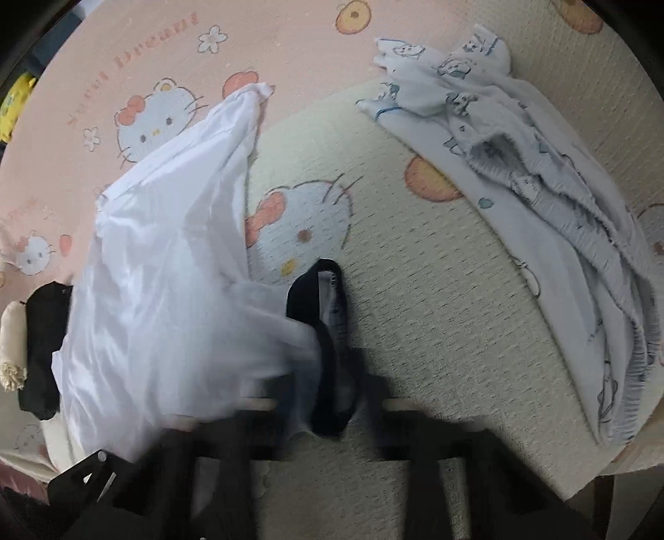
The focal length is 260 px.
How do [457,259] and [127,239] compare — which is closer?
[457,259]

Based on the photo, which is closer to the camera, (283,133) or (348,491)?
(348,491)

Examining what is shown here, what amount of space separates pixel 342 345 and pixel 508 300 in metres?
0.099

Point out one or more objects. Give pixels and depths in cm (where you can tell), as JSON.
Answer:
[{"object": "black neckband", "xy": [324, 290], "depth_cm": 15.1}, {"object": "black cloth", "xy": [41, 353]}, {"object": "shirt", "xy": [166, 269], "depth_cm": 20.4}, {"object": "pale printed garment", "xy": [518, 165], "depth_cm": 12.7}]

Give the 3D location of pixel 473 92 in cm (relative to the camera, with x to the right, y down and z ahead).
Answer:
(12.5, -16.9, 15.0)

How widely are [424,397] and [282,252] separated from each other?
12.7cm

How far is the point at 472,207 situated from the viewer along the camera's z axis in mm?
143

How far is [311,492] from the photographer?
0.114 metres

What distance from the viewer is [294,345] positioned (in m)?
0.141

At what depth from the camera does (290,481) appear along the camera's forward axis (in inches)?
4.69

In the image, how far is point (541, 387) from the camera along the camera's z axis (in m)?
0.099

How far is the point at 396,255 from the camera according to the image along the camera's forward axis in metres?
0.147

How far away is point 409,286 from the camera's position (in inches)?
5.45

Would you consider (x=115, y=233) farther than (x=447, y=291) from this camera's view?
Yes

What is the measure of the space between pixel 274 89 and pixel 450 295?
354 millimetres

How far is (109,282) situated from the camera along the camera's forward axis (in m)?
0.228

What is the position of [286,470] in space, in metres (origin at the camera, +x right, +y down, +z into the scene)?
(-0.027, 0.109, 0.122)

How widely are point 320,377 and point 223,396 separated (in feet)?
0.217
